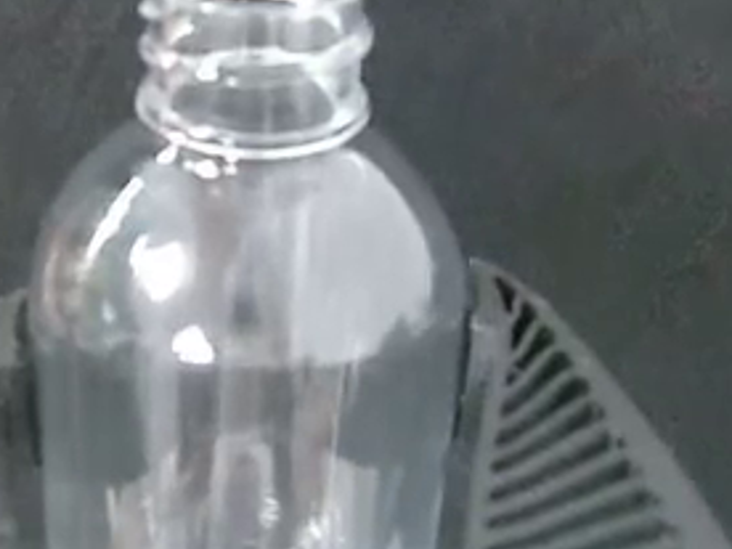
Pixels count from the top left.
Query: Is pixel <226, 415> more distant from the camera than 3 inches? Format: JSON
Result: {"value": true}
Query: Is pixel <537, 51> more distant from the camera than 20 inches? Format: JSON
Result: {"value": false}
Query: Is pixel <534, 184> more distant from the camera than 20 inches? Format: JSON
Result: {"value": false}
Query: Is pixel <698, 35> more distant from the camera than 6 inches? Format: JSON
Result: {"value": true}
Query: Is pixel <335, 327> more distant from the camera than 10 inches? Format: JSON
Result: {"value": false}
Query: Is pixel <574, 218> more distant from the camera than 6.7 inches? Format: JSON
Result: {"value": true}
